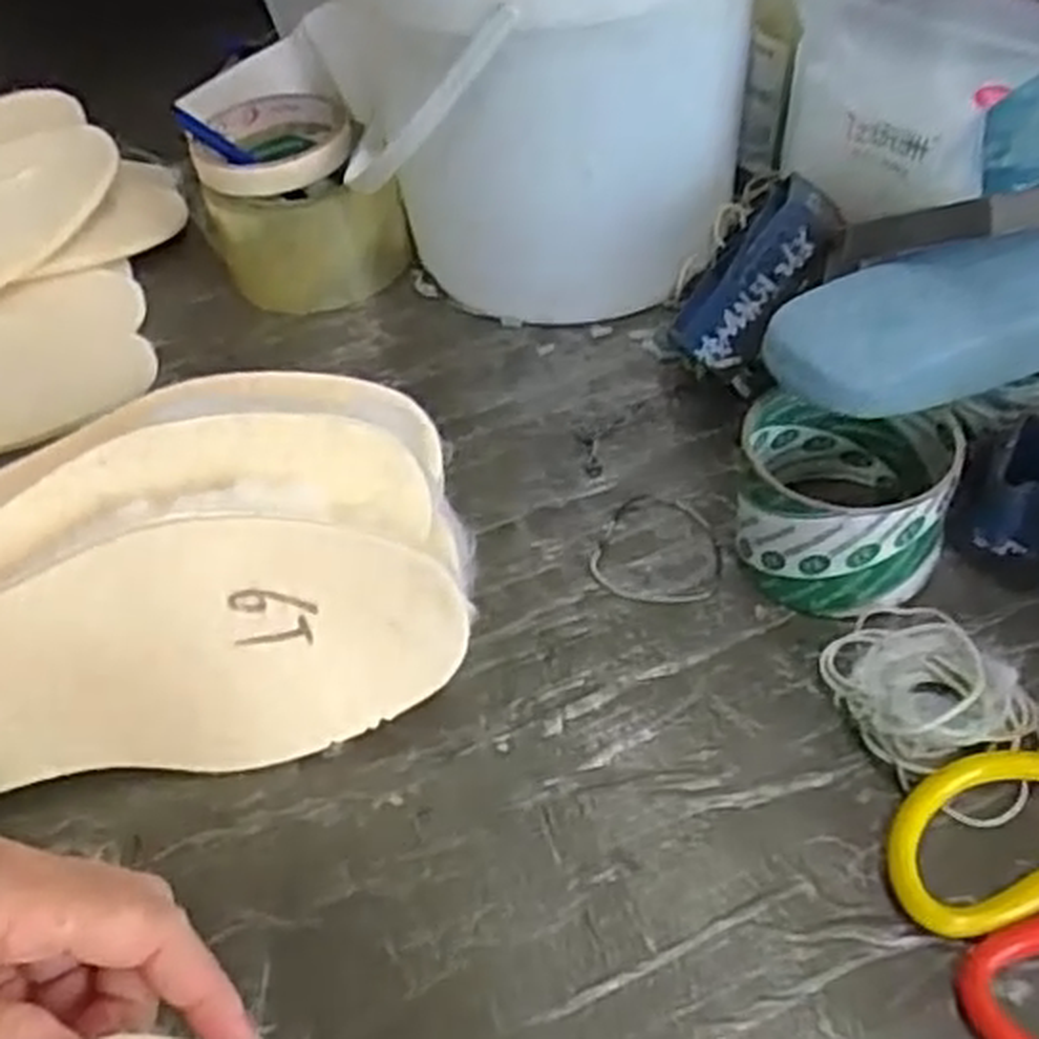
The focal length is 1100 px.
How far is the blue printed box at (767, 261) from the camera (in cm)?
50.4
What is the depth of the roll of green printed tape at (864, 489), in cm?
44.1
